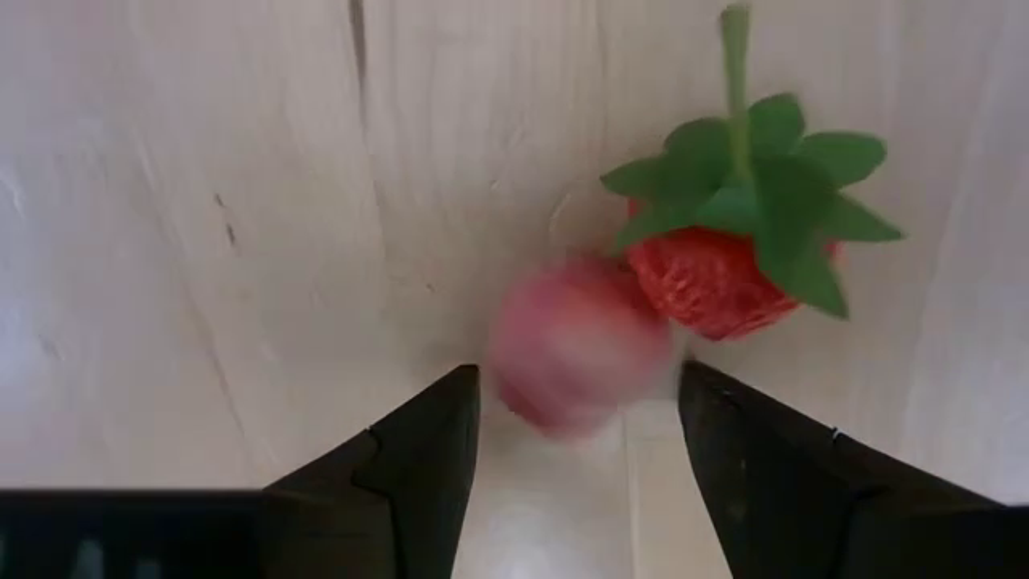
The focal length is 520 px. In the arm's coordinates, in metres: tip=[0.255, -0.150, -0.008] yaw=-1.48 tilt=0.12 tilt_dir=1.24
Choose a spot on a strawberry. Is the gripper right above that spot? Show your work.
Strawberry: pixel (719, 256)
Spot straight below the gripper: (567, 385)
Gap right in the picture ≈ 0.022 m
Gap up in the picture ≈ 0.034 m
Picture right, in the arm's axes = (cos(yaw), sin(yaw)) = (cos(-1.48), sin(-1.48)) = (0.091, -0.996)
Picture up, in the arm's axes = (-sin(yaw), cos(yaw)) = (0.996, 0.091)
Move = gap right × picture right + gap up × picture up = 0.022 × (0.091, -0.996) + 0.034 × (0.996, 0.091) = (0.036, -0.019) m
New position = tip + move = (0.255, -0.150) + (0.036, -0.019) = (0.291, -0.169) m
Distance to move = √(0.036² + (-0.019)²) = 0.041 m
Lined up (within 0.02 m)? 0.041 ≥ 0.02, so no
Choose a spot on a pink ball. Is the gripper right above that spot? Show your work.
Pink ball: pixel (574, 348)
Spot straight below the gripper: (567, 385)
Gap right in the picture ≈ 0.001 m
Gap up in the picture ≈ 0.015 m
Picture right, in the arm's axes = (cos(yaw), sin(yaw)) = (cos(-1.48), sin(-1.48)) = (0.091, -0.996)
Picture up, in the arm's axes = (-sin(yaw), cos(yaw)) = (0.996, 0.091)
Move = gap right × picture right + gap up × picture up = 0.001 × (0.091, -0.996) + 0.015 × (0.996, 0.091) = (0.015, 0.000) m
New position = tip + move = (0.255, -0.150) + (0.015, 0.000) = (0.270, -0.150) m
Distance to move = √(0.015² + 0.000²) = 0.015 m
Lined up (within 0.02 m)? 0.015 < 0.02, so yes
